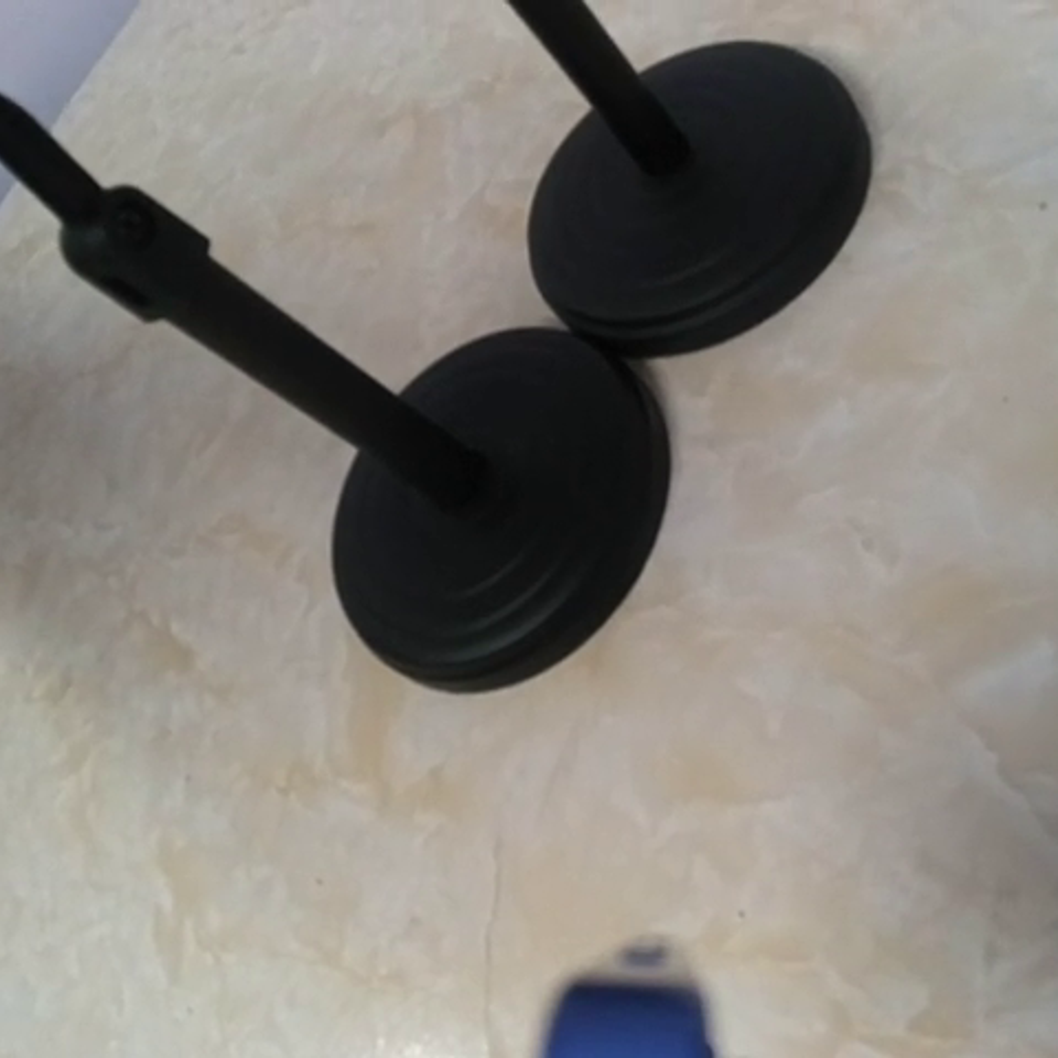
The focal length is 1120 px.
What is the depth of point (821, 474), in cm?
28.3
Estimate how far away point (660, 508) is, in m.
0.30
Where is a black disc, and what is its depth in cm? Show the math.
Pixel: (662, 265)
Opposite edges: (555, 312), (845, 89)
Apparent size = √((845 - 555)² + (312 - 89)²) = 366 px
True size ≈ 10.9 cm
Distance from the camera = focal length · true size / apparent size = 1120 · 10.9 / 366 = 33.4 cm
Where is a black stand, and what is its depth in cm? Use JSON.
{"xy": [501, 508], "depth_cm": 30.8}
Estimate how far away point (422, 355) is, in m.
0.38
